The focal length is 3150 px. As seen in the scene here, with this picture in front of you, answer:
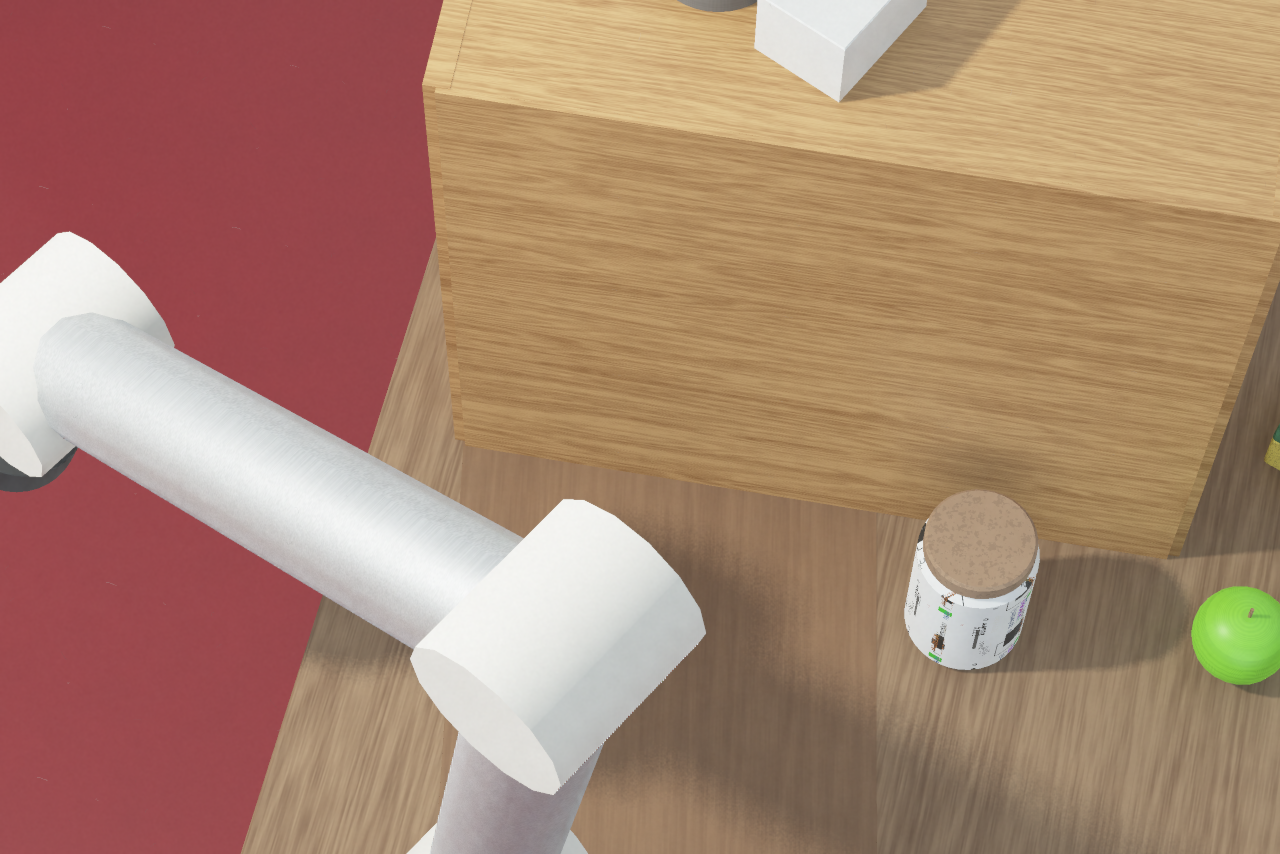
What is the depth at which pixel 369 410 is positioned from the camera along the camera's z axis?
2937mm

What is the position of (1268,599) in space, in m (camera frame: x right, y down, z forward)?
(0.404, 0.111, 2.022)

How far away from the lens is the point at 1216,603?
2.023m

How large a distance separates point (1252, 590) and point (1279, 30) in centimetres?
41.2

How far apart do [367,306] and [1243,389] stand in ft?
3.529

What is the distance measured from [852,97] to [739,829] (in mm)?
505

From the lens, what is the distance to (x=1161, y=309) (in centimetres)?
182.2

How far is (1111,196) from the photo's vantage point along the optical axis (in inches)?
68.07

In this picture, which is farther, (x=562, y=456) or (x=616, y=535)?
(x=562, y=456)

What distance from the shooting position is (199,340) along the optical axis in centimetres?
297.1

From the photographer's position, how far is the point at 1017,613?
1996mm

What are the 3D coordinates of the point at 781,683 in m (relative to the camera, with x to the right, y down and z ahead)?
(0.092, 0.167, 2.049)

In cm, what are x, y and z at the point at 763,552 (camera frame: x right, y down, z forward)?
(8.2, 8.3, 209.3)

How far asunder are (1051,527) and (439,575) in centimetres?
76.4

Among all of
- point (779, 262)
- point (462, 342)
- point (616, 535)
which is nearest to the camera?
point (616, 535)

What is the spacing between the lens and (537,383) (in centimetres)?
203.4

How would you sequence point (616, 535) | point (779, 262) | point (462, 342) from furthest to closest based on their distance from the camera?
point (462, 342)
point (779, 262)
point (616, 535)

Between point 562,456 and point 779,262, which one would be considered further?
point 562,456

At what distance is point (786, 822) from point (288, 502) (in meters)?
0.621

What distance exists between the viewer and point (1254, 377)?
2160 mm

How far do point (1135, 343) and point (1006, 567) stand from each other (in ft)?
0.588

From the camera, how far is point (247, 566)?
286.0 centimetres

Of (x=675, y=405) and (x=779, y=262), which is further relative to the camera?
(x=675, y=405)
